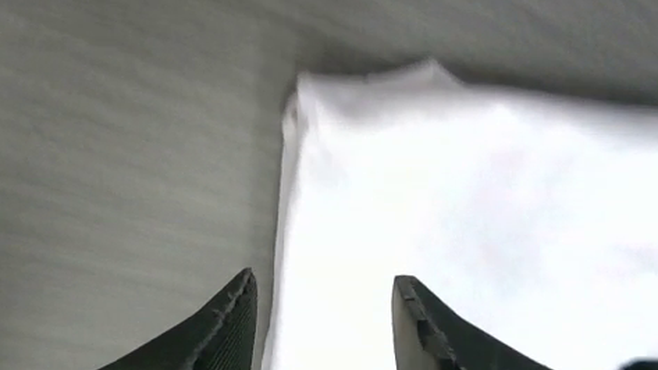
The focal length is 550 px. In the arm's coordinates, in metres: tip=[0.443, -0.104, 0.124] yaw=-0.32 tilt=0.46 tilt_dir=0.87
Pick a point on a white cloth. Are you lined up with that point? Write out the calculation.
White cloth: at (582, 228)
Spot straight below the gripper: (285, 151)
Error right in the image ≈ 0.153 m
Error up in the image ≈ -0.048 m
Image right, in the arm's axes = (cos(yaw), sin(yaw)) = (cos(-0.32), sin(-0.32)) = (0.949, -0.315)
Image up, in the arm's axes = (-sin(yaw), cos(yaw)) = (0.315, 0.949)
Move = error right × image right + error up × image up = 0.153 × (0.949, -0.315) + (-0.048) × (0.315, 0.949) = (0.130, -0.094) m
Goal = tip + move = (0.443, -0.104) + (0.130, -0.094) = (0.573, -0.198) m
Length of the move = √(0.130² + (-0.094)²) = 0.160 m
Lined up (within 0.02 m)? 0.160 ≥ 0.02, so no
